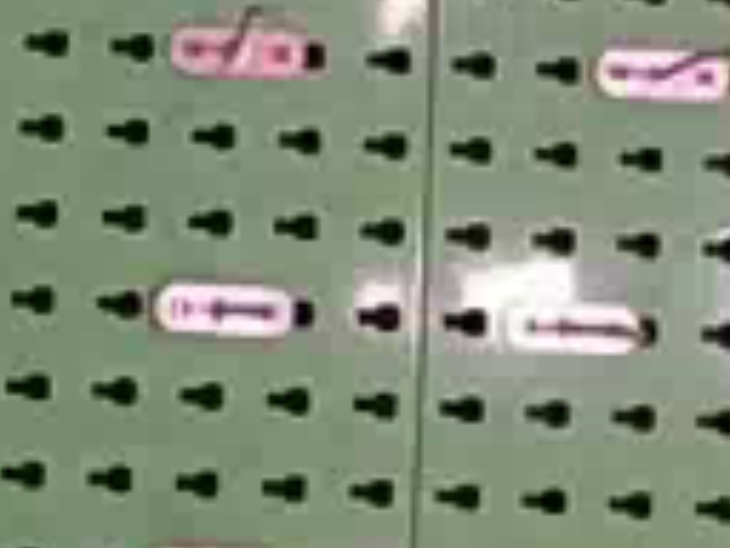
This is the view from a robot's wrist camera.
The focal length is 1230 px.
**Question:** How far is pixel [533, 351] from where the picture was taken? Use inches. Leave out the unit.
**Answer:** 32.6

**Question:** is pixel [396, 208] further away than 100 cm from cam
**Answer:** no

